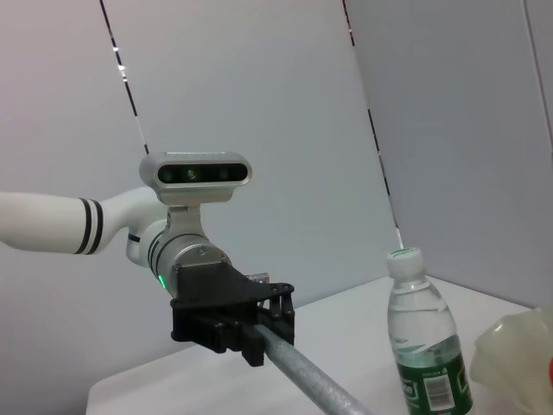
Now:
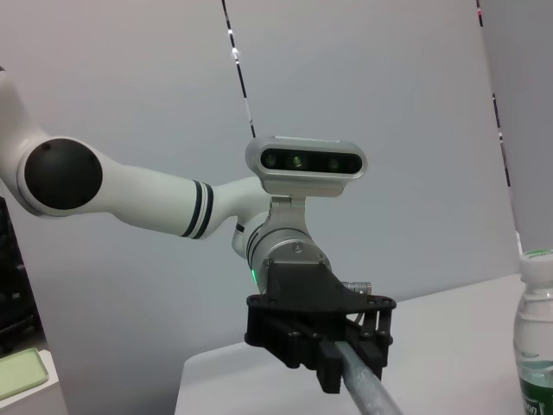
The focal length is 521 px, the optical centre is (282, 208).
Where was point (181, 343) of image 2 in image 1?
[83, 368]
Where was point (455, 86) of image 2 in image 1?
[336, 100]
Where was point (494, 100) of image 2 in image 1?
[369, 114]
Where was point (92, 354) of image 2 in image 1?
out of view
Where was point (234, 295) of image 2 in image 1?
[136, 313]
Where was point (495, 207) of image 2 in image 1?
[378, 210]
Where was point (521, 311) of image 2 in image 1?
[392, 304]
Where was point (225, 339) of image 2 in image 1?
[128, 361]
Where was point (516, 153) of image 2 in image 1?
[392, 160]
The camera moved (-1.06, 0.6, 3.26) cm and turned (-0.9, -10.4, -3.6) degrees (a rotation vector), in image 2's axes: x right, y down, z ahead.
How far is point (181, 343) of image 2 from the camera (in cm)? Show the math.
Same point in image 1: (83, 368)
Lens distortion: small
Without the rotation = (83, 368) rotated by (0.9, 10.4, 3.6) degrees = (177, 342)
Parallax in x = 177 - 181 = -4 px, too small to triangulate
Estimated depth ≈ 86.3 cm
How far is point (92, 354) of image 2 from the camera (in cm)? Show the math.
Same point in image 1: out of view, so can't triangulate
Estimated depth ≈ 84.9 cm
